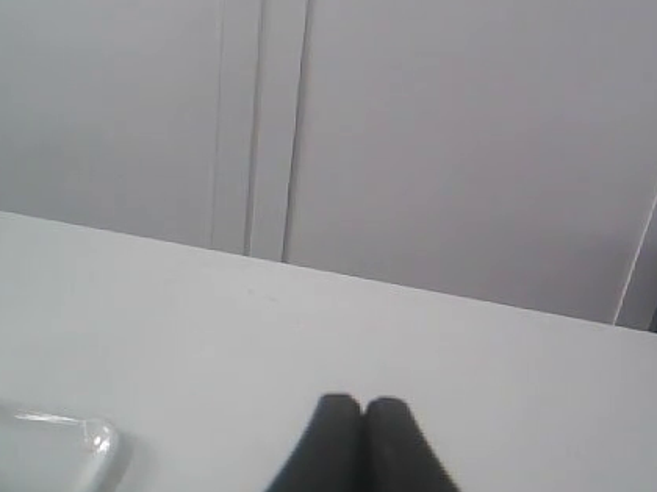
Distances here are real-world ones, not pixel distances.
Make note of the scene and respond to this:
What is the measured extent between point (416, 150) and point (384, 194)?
75 mm

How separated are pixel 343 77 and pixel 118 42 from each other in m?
0.29

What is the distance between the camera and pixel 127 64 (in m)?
1.00

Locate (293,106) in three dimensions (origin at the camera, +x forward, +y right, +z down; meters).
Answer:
(0.977, -0.044, -0.176)

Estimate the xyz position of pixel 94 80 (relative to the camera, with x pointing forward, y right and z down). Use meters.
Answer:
(1.021, -0.303, -0.215)

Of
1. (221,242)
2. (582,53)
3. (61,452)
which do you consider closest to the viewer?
(61,452)

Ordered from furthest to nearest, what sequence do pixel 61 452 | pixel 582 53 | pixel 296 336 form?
pixel 582 53, pixel 296 336, pixel 61 452

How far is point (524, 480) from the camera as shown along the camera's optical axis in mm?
536

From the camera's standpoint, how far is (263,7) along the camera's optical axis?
0.93m

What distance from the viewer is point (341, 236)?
41.28 inches

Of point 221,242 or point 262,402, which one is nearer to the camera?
point 262,402

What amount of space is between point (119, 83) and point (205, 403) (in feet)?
1.87

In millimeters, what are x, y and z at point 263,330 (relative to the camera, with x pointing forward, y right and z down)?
(680, -57, 74)

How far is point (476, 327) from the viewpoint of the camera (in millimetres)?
712

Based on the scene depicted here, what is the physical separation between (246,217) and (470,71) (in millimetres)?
360

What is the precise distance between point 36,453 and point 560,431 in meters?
0.38

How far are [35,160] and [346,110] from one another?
44.9 centimetres

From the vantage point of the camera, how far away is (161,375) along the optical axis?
613mm

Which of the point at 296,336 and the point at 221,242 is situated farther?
the point at 221,242

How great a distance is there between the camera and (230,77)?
3.213ft

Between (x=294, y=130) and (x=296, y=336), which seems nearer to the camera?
(x=296, y=336)

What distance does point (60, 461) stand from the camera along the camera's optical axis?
1.707 feet

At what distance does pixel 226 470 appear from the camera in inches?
20.65
